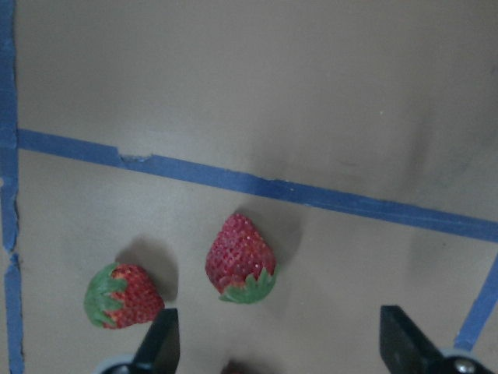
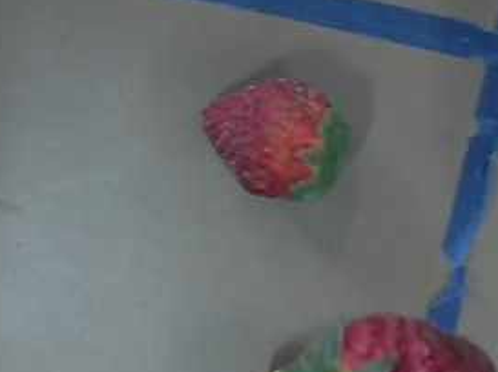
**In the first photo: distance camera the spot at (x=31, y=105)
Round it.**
I'd say 17 centimeters.

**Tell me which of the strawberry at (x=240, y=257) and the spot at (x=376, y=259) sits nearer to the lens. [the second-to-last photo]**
That would be the strawberry at (x=240, y=257).

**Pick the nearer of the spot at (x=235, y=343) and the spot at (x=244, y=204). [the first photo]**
the spot at (x=244, y=204)

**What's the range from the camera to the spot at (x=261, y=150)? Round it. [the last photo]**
I'd say 21 centimeters.

